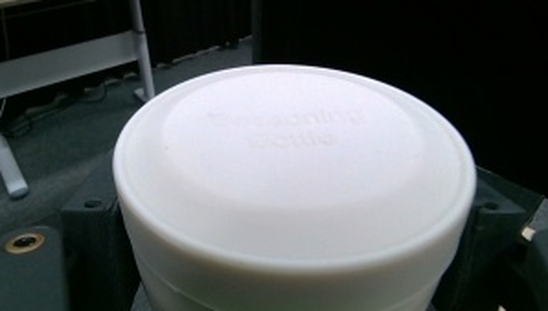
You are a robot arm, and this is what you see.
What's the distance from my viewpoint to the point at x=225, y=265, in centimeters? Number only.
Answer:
5.4
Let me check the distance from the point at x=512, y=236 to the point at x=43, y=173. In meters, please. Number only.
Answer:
1.834
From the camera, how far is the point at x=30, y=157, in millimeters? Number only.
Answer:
1691
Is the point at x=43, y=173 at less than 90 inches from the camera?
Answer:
Yes
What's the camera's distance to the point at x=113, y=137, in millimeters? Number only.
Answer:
1837
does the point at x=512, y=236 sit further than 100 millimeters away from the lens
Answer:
No
